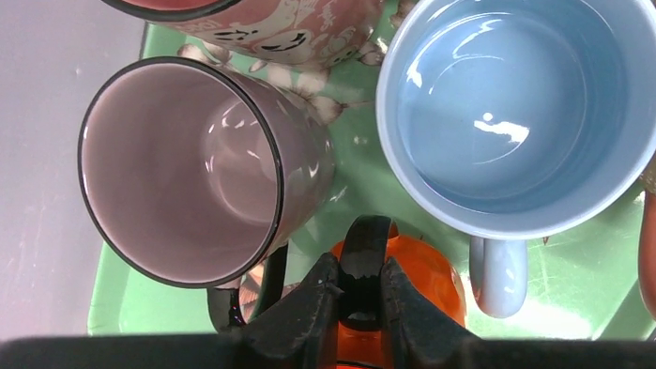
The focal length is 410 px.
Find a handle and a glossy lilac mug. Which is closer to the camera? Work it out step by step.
Handle: at (498, 256), depth ≈ 15.0 cm
Glossy lilac mug: at (205, 162), depth ≈ 23.5 cm
Comparison: 15.0 < 23.5
Closer: handle
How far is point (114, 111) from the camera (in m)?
0.16
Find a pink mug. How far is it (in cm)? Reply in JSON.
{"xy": [299, 26], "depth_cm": 14.0}
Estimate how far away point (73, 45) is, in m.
0.22
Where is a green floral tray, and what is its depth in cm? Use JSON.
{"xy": [585, 305], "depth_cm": 22.4}
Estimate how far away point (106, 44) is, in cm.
24.1
